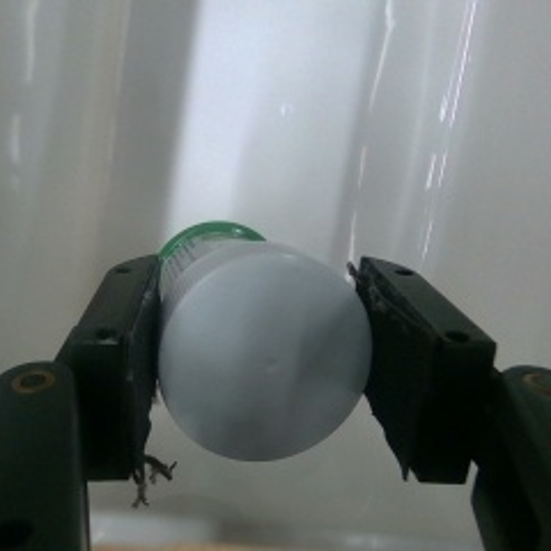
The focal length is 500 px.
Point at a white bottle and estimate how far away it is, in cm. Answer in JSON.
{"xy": [265, 354], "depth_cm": 8.8}
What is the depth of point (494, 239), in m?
0.24
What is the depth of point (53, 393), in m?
0.07
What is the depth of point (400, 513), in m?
0.26
